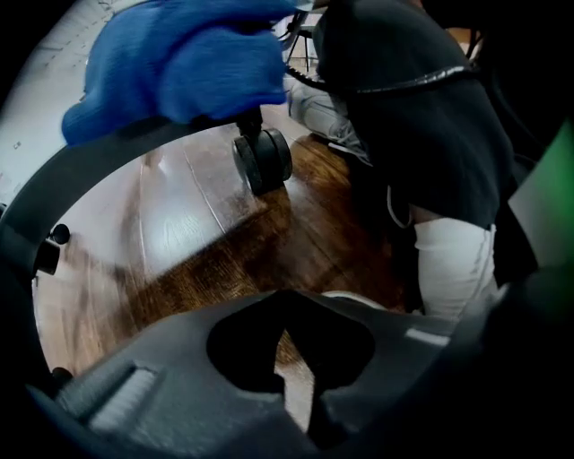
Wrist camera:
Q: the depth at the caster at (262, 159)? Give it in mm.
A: Roughly 118 mm.
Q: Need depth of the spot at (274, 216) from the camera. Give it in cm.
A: Roughly 14.1 cm.
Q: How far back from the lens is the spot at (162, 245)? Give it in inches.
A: Roughly 5.0 in.
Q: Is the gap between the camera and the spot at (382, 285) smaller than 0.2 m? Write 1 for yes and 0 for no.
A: 1
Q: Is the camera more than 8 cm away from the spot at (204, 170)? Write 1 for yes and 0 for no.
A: 1
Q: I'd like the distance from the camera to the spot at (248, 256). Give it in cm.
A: Roughly 12.1 cm.
